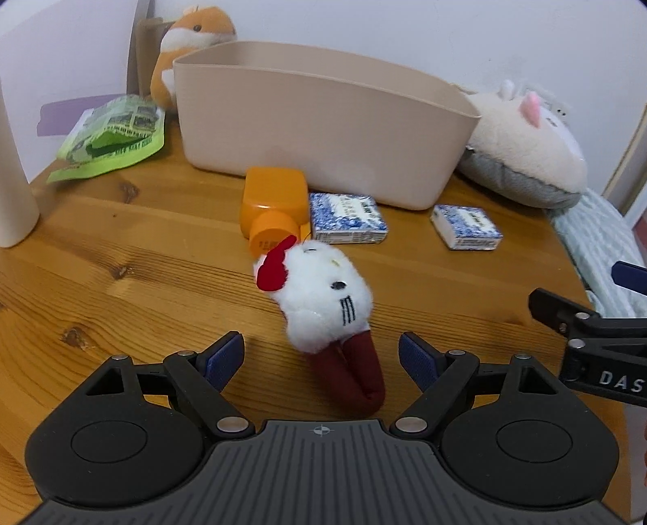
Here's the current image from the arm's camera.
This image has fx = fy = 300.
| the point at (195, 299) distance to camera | 7.6 in |
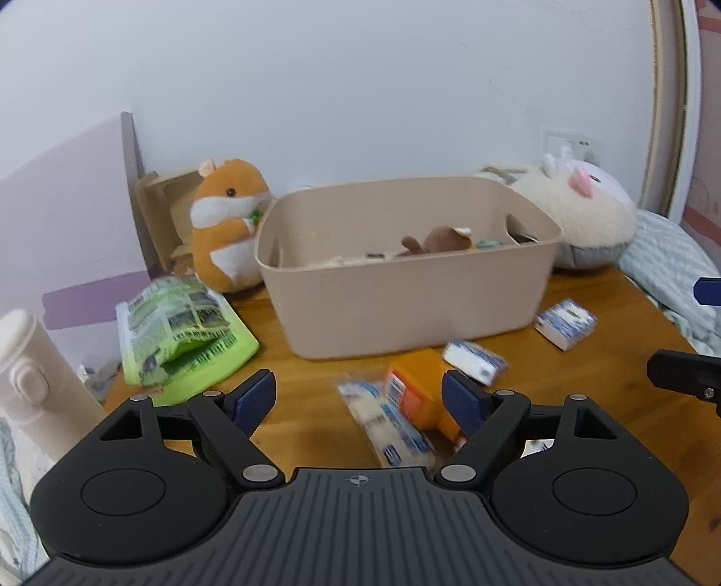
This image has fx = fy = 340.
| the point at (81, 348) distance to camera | 22.8 in |
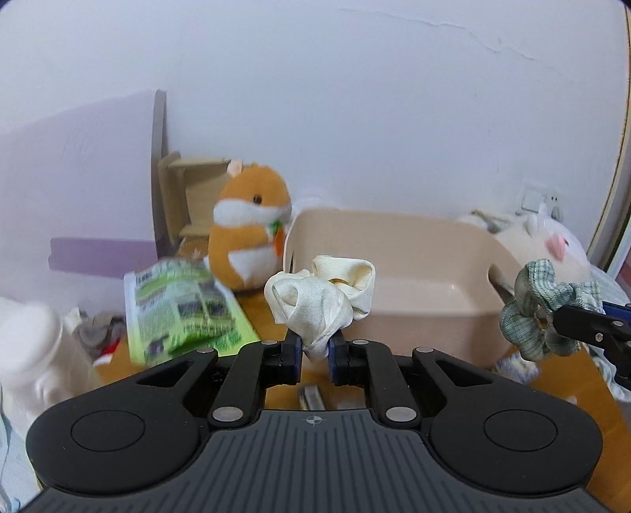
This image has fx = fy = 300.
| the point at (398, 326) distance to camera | 9.8 in |
